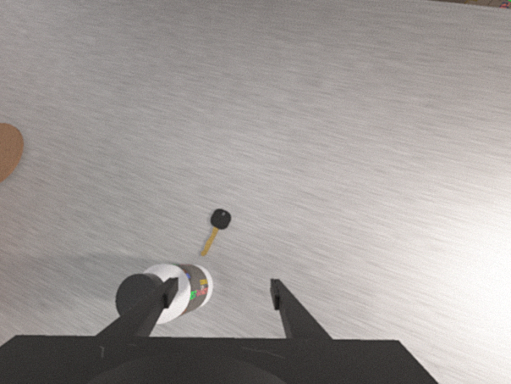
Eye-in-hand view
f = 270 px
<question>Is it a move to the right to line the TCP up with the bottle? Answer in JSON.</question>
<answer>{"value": false}</answer>
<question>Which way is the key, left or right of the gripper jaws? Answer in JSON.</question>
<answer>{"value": "left"}</answer>
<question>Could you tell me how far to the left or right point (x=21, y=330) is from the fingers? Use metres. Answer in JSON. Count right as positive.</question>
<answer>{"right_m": -0.229}</answer>
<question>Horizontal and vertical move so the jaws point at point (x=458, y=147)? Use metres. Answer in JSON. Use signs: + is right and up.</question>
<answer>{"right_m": 0.225, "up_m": 0.093}</answer>
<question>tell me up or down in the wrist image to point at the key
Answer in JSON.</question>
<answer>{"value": "up"}</answer>
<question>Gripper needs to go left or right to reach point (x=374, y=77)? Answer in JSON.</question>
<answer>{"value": "right"}</answer>
